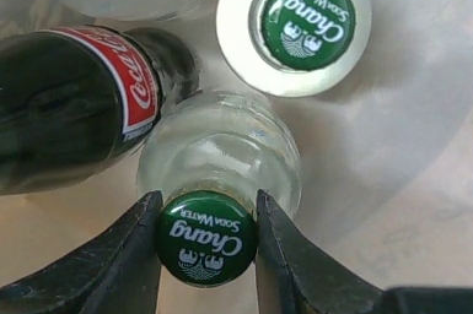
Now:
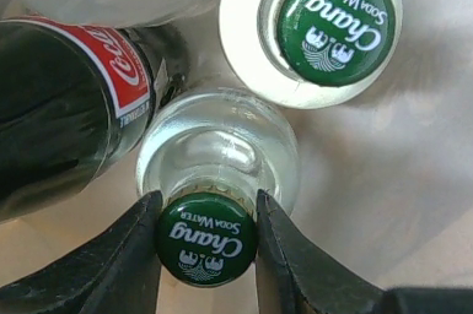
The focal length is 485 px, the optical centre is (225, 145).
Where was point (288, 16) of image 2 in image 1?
[270, 13]
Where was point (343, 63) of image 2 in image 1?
[313, 51]
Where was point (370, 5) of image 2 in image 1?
[335, 6]
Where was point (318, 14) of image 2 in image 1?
[294, 11]
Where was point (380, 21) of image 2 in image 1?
[343, 19]
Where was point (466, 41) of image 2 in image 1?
[423, 43]
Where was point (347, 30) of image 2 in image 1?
[316, 24]
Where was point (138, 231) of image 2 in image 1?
on the gripper
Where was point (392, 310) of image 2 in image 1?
on the gripper
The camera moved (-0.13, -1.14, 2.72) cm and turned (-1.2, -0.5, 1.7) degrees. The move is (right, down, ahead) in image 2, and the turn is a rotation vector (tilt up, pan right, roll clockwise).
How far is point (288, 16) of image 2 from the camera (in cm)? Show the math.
In image 1: (270, 13)
Lens distortion: small
With the camera's turn undone = (270, 13) rotated by (1.2, 0.5, -1.7) degrees = (270, 1)
Parallax in x = 270 − 288 = -18 px
Pixels from centre = 270 − 225 = 45 px
Depth = (focal length × move right − pixels from centre × move ahead) ÷ parallax = (485 × (-0.13) − 45 × 2.72) ÷ (-18) = (-63.05 − 122.4) ÷ (-18) = -185.45 ÷ (-18) = 10.3 cm
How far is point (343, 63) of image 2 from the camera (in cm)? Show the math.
In image 1: (313, 51)
Lens distortion: small
With the camera's turn undone = (313, 51) rotated by (1.2, 0.5, -1.7) degrees = (315, 38)
Parallax in x = 315 − 343 = -28 px
Pixels from centre = 315 − 225 = 90 px
Depth = (focal length × move right − pixels from centre × move ahead) ÷ parallax = (485 × (-0.13) − 90 × 2.72) ÷ (-28) = (-63.05 − 244.8) ÷ (-28) = -307.85 ÷ (-28) = 11.0 cm
